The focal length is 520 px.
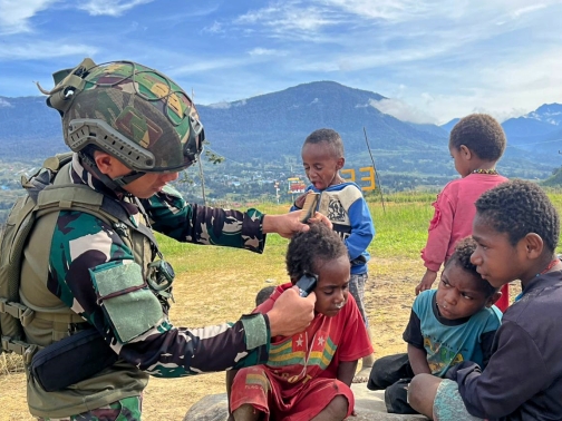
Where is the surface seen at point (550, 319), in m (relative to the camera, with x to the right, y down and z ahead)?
(1.03, 0.41, 1.99)

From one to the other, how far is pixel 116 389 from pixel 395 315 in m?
5.41

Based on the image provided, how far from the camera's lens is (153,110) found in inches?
75.2

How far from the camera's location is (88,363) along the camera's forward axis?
6.58 ft

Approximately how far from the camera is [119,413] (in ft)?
6.92

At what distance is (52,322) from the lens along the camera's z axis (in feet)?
6.75

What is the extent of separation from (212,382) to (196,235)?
107 inches

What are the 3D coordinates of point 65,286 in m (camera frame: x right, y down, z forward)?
(-0.79, 0.28, 1.92)

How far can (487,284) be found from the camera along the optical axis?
2714 mm

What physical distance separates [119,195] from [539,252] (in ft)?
5.88

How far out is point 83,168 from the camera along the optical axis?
6.82ft

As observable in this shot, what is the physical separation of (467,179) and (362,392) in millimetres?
1683

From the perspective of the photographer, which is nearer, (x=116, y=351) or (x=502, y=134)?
(x=116, y=351)

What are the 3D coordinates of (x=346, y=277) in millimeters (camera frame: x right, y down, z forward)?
(317, 328, 2539)

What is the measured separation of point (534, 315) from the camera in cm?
202

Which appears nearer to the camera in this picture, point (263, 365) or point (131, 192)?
point (131, 192)

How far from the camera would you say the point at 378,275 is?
9.48 m

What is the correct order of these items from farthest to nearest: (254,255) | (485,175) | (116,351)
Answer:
(254,255), (485,175), (116,351)

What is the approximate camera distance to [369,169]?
627 inches

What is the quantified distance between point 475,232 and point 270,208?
73.7 feet

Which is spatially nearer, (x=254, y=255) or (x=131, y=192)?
(x=131, y=192)

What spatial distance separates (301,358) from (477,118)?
7.52 feet

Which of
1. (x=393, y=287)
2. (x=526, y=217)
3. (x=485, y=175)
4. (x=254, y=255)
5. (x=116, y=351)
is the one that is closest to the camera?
(x=116, y=351)
